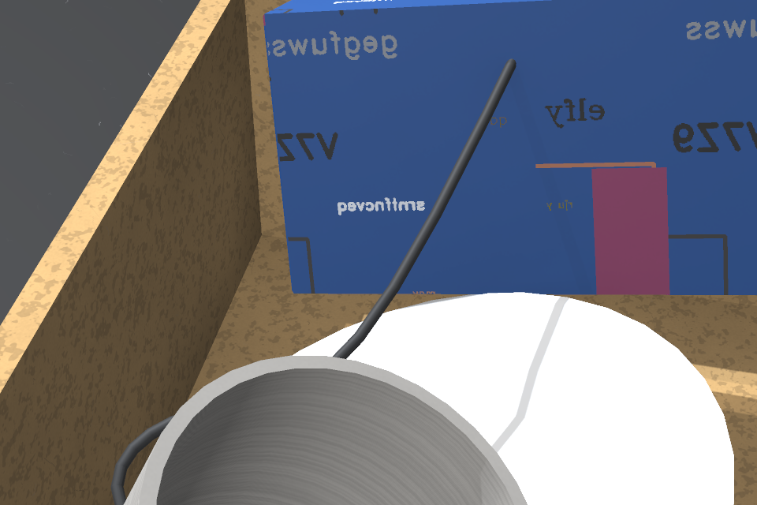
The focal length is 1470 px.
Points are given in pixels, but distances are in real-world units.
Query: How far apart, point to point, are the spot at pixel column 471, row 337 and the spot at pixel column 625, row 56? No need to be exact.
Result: 95mm or so.
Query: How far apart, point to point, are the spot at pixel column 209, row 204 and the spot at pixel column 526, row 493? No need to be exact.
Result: 173mm or so.
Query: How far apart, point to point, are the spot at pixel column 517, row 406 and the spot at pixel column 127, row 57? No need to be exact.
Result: 345mm or so.
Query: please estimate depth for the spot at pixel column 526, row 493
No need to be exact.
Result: 397mm or so.
